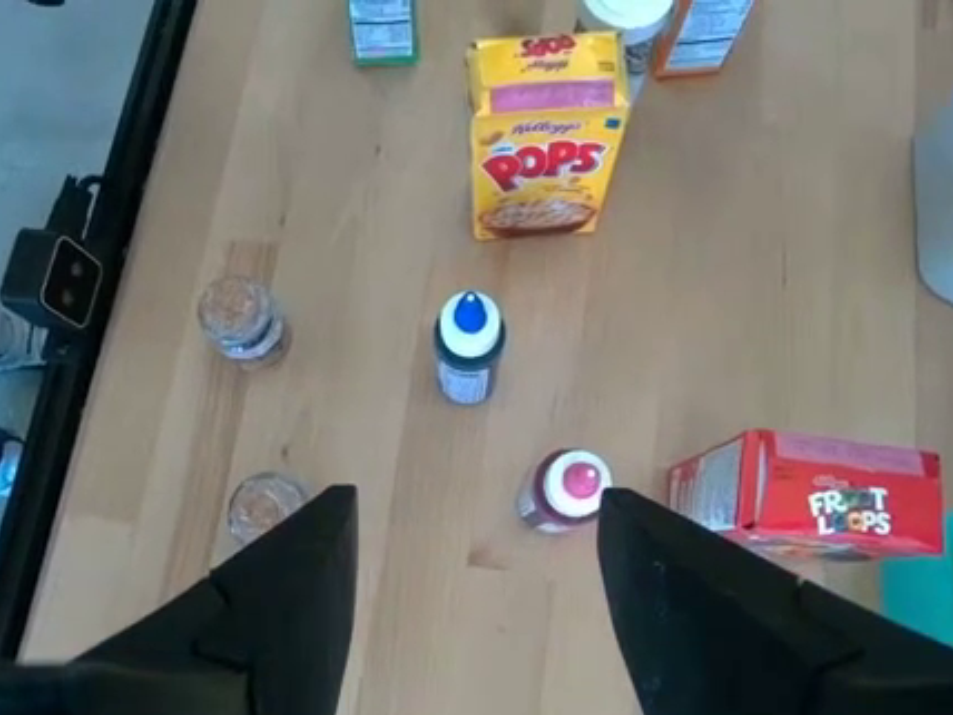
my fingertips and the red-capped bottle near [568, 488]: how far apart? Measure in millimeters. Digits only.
202
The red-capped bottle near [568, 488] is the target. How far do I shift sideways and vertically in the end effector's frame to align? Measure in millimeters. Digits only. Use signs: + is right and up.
[53, -87]
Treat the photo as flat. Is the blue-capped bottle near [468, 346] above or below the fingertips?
above
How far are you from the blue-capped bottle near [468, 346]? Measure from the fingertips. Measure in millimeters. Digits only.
220
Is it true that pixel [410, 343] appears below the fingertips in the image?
no
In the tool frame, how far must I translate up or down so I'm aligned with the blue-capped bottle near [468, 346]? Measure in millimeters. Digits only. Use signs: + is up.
-37
